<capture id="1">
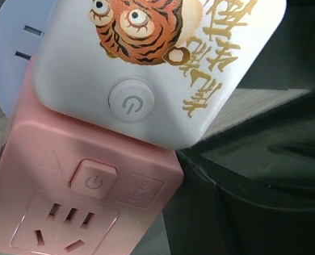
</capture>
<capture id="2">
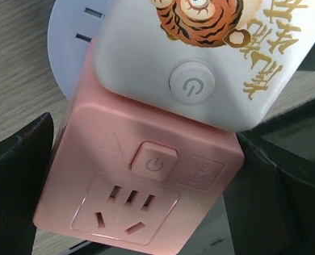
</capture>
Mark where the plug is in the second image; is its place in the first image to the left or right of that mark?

left

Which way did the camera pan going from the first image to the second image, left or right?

left

